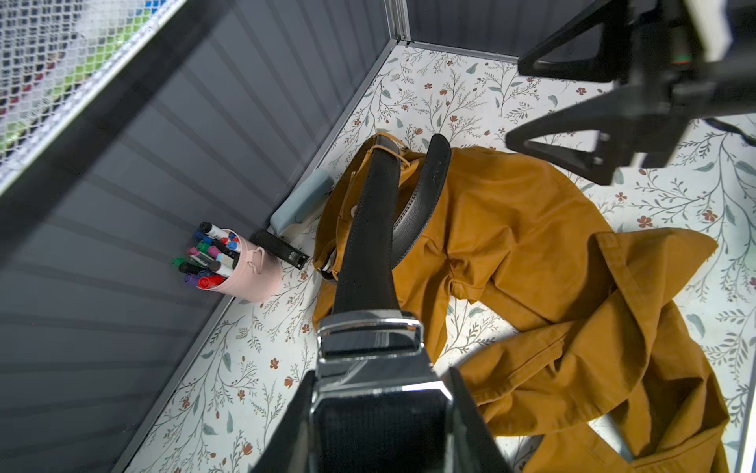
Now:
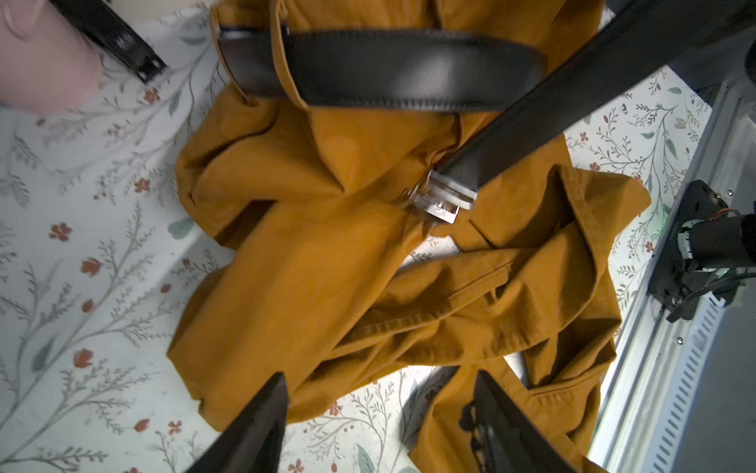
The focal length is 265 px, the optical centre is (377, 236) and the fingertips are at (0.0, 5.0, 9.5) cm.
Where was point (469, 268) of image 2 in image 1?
[524, 347]
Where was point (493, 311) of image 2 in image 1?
[560, 383]
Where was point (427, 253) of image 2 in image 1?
[490, 338]
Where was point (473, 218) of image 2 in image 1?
[522, 302]
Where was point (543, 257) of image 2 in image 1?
[592, 328]
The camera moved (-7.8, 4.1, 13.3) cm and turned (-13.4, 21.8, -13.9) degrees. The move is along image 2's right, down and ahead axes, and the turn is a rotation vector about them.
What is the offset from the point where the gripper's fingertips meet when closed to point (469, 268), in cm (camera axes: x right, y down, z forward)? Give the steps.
Same point in image 1: (524, 347)
Lens distortion: small
Without the rotation = (524, 347) rotated by (13.4, -21.8, 13.9) degrees = (388, 287)
Parallax in x = 388 − 469 = -81 px
Pixels from centre = 388 − 377 = 11 px
Depth = (focal length × move right − pixels from centre × move ahead) / parallax = (265 × (-7.8) − 11 × 13.3) / (-81) = (-2067 − 146.3) / (-81) = -2213.3 / (-81) = 27.3 cm
Right of the camera ≈ 9.4 cm
Down from the camera ≈ 3.1 cm
From the fingertips = (right, down, depth) − fingertips = (9.4, 3.1, 27.3) − (0.0, 5.0, 9.5) = (9.4, -1.9, 17.8) cm
Between the fingers? no
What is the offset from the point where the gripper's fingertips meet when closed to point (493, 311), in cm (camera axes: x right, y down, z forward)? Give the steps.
Same point in image 1: (560, 383)
Lens distortion: small
Without the rotation = (560, 383) rotated by (13.4, -21.8, 13.9) degrees = (405, 316)
Parallax in x = 405 − 493 = -88 px
Pixels from centre = 405 − 377 = 28 px
Depth = (focal length × move right − pixels from centre × move ahead) / parallax = (265 × (-7.8) − 28 × 13.3) / (-88) = (-2067 − 372.4) / (-88) = -2439.4 / (-88) = 27.7 cm
Right of the camera ≈ 12.1 cm
Down from the camera ≈ 7.4 cm
From the fingertips = (right, down, depth) − fingertips = (12.1, 7.4, 27.7) − (0.0, 5.0, 9.5) = (12.1, 2.4, 18.2) cm
Between the fingers? no
